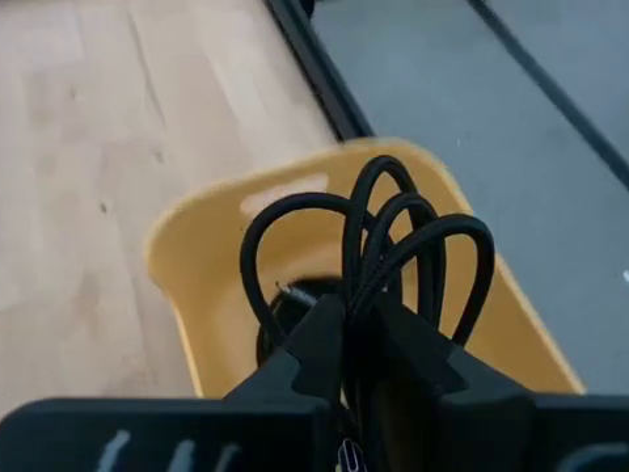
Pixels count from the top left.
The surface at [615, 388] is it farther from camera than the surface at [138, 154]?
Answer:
yep
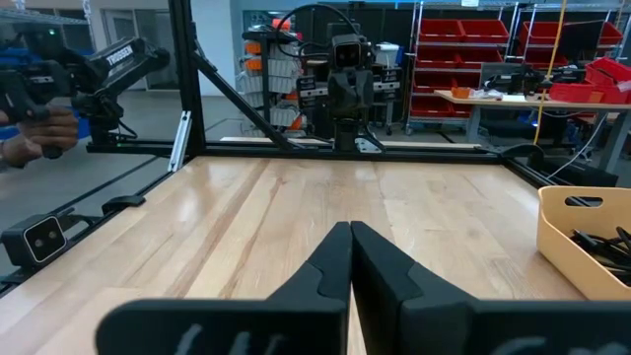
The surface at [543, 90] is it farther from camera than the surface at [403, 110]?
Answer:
nope
